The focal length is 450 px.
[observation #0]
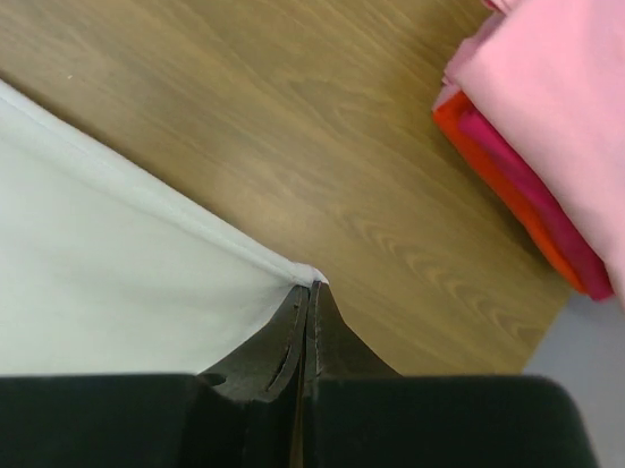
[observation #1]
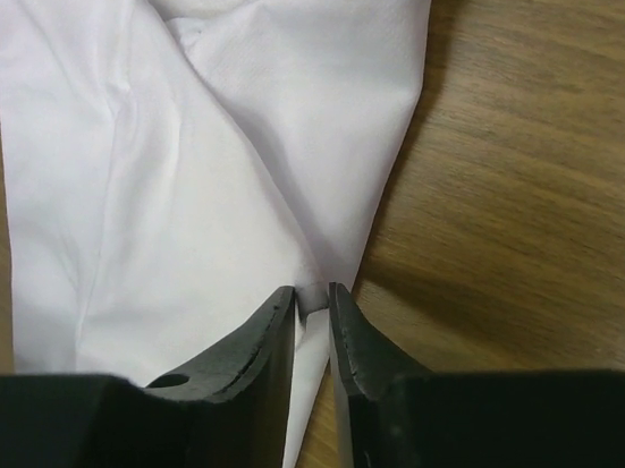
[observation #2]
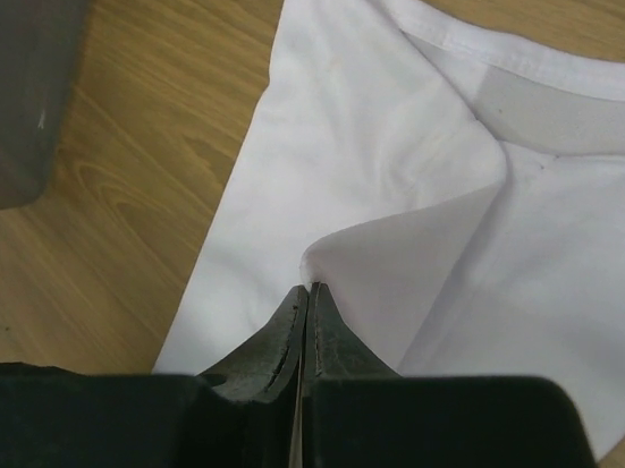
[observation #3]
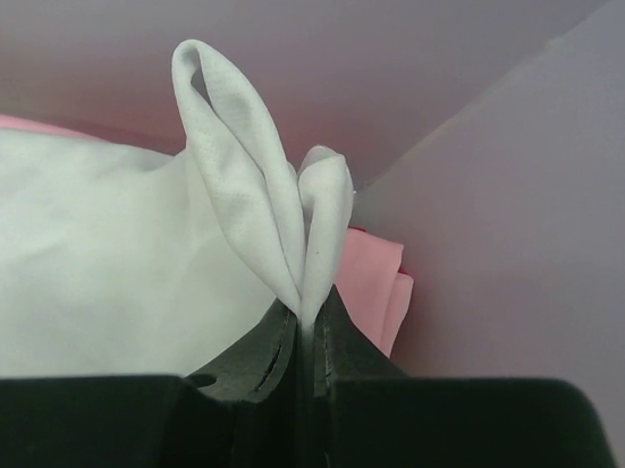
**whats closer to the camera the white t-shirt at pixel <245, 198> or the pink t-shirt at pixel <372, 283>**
Looks like the white t-shirt.

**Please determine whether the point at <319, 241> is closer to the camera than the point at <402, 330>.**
Yes.

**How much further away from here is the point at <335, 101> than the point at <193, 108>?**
My estimate is 12.4 cm.

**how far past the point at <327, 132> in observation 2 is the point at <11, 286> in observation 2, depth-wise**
By about 22.0 cm.

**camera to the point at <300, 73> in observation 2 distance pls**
Roughly 23.5 cm.

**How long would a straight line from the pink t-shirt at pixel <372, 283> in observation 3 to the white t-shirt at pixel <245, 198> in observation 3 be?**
Roughly 15.9 cm.

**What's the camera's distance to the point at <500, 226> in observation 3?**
Approximately 21.7 cm.

